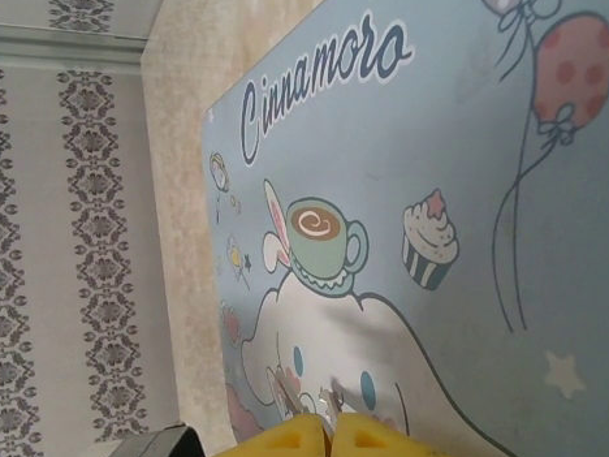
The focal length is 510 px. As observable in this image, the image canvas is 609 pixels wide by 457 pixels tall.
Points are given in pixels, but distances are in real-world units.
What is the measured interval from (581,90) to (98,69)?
0.780m

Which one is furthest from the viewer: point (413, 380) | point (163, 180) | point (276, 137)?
point (163, 180)

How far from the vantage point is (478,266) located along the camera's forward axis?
75 mm

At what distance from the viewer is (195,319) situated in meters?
0.555

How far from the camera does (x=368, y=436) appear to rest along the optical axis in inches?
3.16

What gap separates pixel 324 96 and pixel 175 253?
1.764 feet

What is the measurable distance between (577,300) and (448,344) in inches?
0.94

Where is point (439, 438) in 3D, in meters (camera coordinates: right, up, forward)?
(0.023, -0.035, 0.083)

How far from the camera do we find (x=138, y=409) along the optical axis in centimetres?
71.9

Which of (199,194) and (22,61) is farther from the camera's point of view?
(22,61)

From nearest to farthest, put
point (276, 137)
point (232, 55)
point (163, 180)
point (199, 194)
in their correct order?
point (276, 137), point (232, 55), point (199, 194), point (163, 180)

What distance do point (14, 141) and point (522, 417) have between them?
29.70 inches

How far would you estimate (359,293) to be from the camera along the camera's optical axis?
102 mm

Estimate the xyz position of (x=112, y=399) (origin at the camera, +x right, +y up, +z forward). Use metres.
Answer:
(-0.264, -0.235, 0.705)

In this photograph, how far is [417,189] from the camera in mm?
86

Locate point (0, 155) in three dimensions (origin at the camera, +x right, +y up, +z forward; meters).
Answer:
(-0.392, 0.094, 0.678)

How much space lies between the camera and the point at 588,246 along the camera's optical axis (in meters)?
0.060

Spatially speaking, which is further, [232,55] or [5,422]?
[5,422]

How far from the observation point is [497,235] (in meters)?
0.072

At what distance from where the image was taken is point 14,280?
26.39 inches

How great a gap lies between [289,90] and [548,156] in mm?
73

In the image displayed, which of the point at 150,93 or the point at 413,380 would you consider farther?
the point at 150,93
